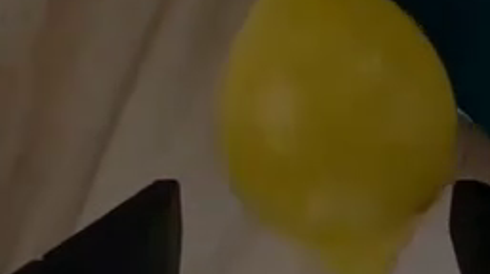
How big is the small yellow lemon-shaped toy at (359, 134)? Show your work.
True size ~ 4.6 cm
Opposite edges: (237, 35), (436, 197)
Size in the image = sqrt((436 - 237)**2 + (197 - 35)**2) = 257 px
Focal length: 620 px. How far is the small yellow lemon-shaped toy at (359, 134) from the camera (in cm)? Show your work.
Distance from the camera = focal length * true size / size in the image = 620 * 4.6 / 257 = 11.1 cm
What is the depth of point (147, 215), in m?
0.089
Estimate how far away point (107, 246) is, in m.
0.078
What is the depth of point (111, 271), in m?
0.071
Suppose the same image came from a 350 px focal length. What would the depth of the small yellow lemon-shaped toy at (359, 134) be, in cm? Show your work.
Distance from the camera = focal length * true size / size in the image = 350 * 4.6 / 257 = 6.3 cm
